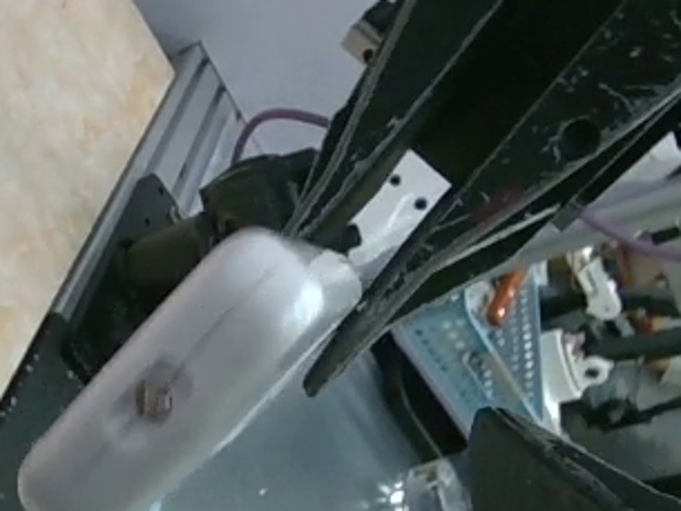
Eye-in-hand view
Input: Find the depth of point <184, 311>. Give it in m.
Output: 0.130m
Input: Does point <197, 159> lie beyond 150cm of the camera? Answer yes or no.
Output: no
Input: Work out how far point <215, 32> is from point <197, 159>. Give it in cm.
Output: 13.4cm
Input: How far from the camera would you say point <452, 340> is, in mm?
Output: 990mm
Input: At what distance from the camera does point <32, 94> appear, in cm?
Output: 58.7cm
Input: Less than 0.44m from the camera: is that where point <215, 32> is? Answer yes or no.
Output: no
